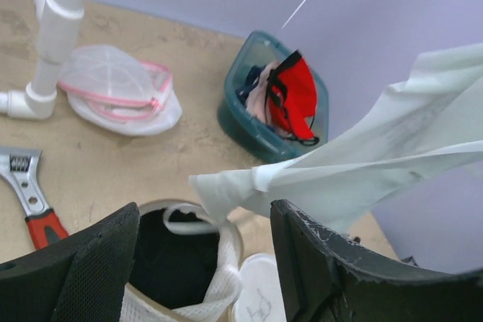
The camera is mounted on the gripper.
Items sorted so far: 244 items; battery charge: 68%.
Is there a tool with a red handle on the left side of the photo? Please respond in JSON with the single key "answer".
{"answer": "yes"}
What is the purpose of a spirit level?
A spirit level is used to check whether a surface is horizontal or vertical.
The bag at (232, 265) is on the left or the right of the end effector?
right
In the direction the fingers point, how far is the bag at (232, 265) ahead of the jaws?
roughly 6.3 centimetres
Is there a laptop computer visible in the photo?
No, there is no laptop computer visible.
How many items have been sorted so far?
A total of 244 items have been sorted so far.
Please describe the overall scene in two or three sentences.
A pale, thin sheet of material stretches from the right side of the view toward a round container with a dark interior, with the black fingers of a gripper in the foreground. On the light brown surface there are also a wrench, a white mesh item with pink trim, and a teal bin holding fabric-like items. A plain pale lavender surface lies beyond the edge of the brown one.
